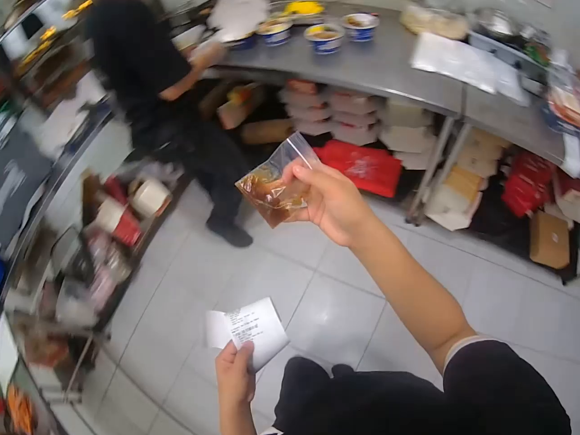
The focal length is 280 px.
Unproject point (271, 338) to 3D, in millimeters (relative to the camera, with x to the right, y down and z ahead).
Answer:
(-28, 178, 382)

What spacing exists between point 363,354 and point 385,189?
847 millimetres

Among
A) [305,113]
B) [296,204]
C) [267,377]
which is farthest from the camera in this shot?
[305,113]

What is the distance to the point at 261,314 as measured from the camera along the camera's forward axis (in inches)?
15.38

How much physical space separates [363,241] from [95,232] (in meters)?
1.687

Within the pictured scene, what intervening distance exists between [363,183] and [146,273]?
136.2 cm

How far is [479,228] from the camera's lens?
4.119 ft

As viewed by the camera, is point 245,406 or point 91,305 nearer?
point 245,406

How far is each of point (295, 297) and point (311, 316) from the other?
126 millimetres

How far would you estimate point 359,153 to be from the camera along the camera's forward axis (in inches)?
58.35

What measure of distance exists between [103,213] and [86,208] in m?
0.185

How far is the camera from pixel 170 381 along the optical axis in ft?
3.988

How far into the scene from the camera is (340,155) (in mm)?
1486

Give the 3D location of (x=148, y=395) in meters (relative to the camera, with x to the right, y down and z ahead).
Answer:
(-0.806, 1.008, 1.179)

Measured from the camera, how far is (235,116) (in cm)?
169.3

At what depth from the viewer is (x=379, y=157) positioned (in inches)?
56.91

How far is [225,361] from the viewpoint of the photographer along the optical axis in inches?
14.28

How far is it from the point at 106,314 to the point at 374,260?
5.384 feet

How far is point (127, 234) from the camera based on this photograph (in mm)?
1463

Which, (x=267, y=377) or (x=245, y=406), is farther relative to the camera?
(x=267, y=377)

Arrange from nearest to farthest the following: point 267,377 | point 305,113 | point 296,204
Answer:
1. point 296,204
2. point 267,377
3. point 305,113

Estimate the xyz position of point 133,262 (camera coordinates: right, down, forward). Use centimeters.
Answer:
(-94.6, 27.4, 147.2)

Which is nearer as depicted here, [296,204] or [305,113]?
[296,204]
